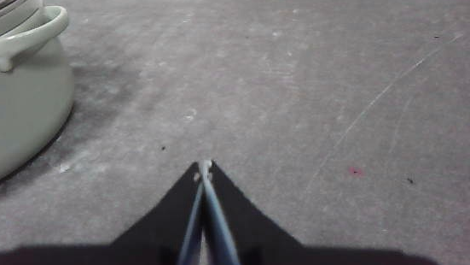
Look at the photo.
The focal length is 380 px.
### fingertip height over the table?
Around 12.3cm

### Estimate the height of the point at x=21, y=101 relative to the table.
Around 6.8cm

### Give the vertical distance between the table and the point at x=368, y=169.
Around 0.0cm

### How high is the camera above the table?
Around 21.6cm

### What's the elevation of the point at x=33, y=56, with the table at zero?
Around 9.4cm

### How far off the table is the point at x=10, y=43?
Around 11.8cm

